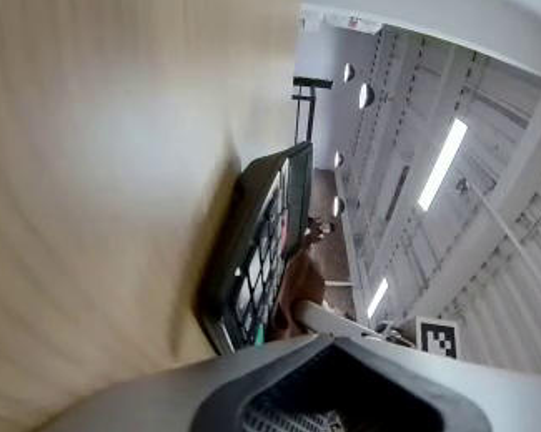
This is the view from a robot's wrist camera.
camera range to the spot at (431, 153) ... 3.2 metres
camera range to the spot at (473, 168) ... 2.4 metres
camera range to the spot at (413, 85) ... 3.8 metres
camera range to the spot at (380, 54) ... 4.1 metres
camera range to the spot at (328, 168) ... 5.3 metres
